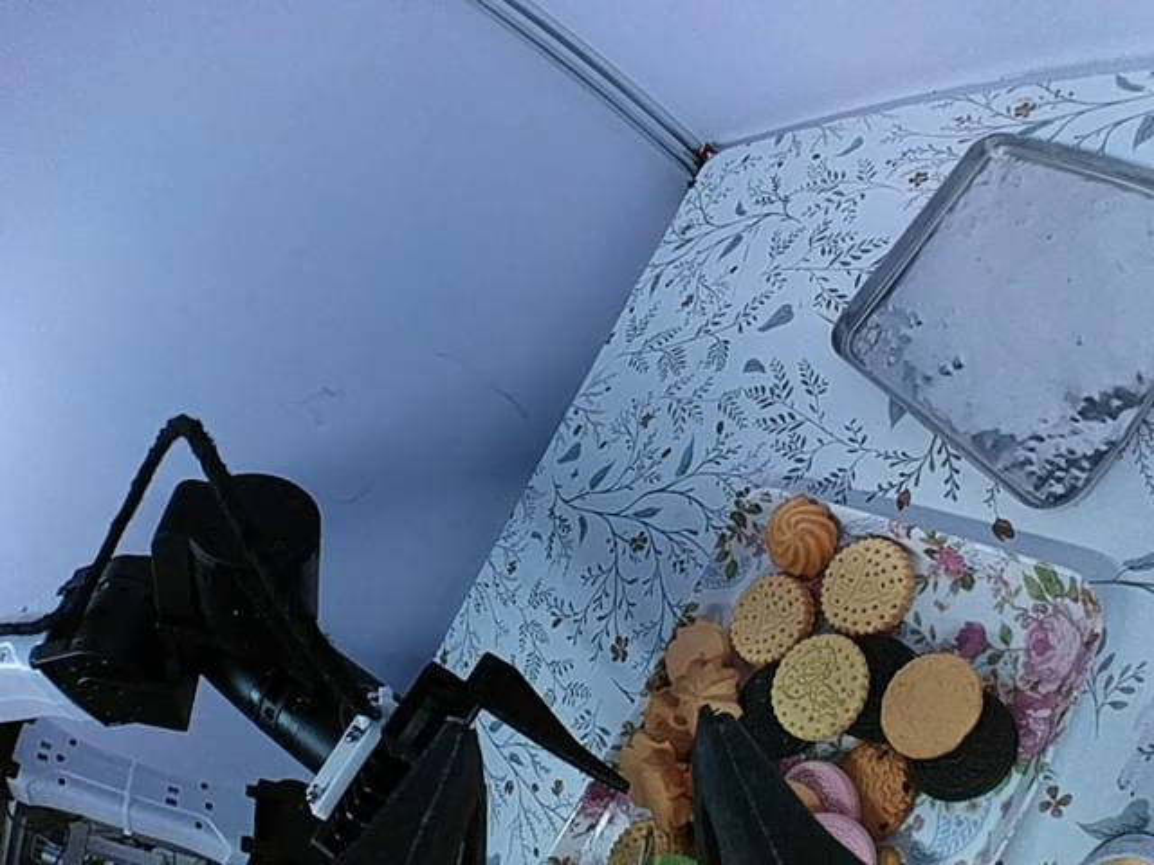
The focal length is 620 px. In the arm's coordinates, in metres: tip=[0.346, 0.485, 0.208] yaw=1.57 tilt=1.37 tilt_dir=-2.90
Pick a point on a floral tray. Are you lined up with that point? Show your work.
Floral tray: at (1019, 617)
Where the gripper would land if it went straight down: (952, 790)
Error right in the picture ≈ 0.046 m
Error up in the picture ≈ 0.057 m
Picture right, in the arm's axes = (cos(yaw), sin(yaw)) = (cos(1.57), sin(1.57)) = (0.001, 1.000)
Picture up, in the arm's axes = (-sin(yaw), cos(yaw)) = (-1.000, 0.001)
Move = error right × picture right + error up × picture up = 0.046 × (0.001, 1.000) + 0.057 × (-1.000, 0.001) = (-0.057, 0.046) m
Target = tip + move = (0.346, 0.485) + (-0.057, 0.046) = (0.289, 0.531) m
Distance to move = √((-0.057)² + 0.046²) = 0.073 m
Lined up (within 0.02 m)? 0.073 ≥ 0.02, so no
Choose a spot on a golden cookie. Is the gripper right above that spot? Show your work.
Golden cookie: at (823, 674)
Where the gripper would land if it went straight down: (952, 790)
Error right in the picture ≈ -0.039 m
Error up in the picture ≈ 0.067 m
Picture right, in the arm's axes = (cos(yaw), sin(yaw)) = (cos(1.57), sin(1.57)) = (0.001, 1.000)
Picture up, in the arm's axes = (-sin(yaw), cos(yaw)) = (-1.000, 0.001)
Move = error right × picture right + error up × picture up = -0.039 × (0.001, 1.000) + 0.067 × (-1.000, 0.001) = (-0.067, -0.039) m
Target = tip + move = (0.346, 0.485) + (-0.067, -0.039) = (0.279, 0.446) m
Distance to move = √((-0.067)² + (-0.039)²) = 0.078 m
Lined up (within 0.02 m)? 0.078 ≥ 0.02, so no
